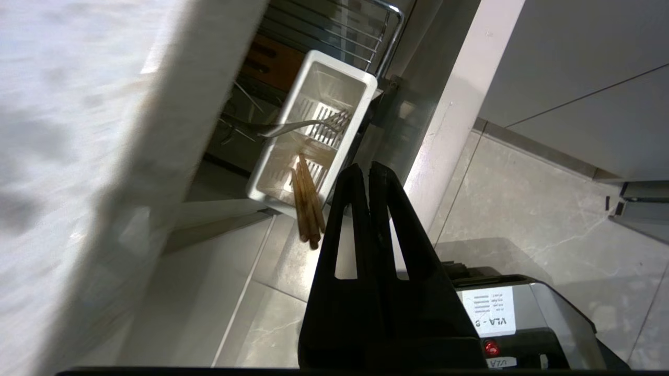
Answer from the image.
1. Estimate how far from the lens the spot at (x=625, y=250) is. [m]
The depth is 0.918m.
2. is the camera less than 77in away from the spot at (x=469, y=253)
Yep
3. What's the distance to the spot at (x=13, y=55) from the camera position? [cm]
Roughly 9.2cm from the viewpoint.
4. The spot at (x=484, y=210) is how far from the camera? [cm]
Approximately 91.9cm.
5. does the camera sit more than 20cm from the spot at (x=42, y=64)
Nope
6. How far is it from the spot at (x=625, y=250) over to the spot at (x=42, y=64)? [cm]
Best guess: 123.5cm.
